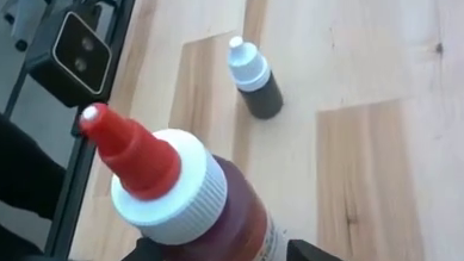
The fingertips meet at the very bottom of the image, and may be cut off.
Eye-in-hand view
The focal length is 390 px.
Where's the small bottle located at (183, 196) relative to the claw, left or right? left
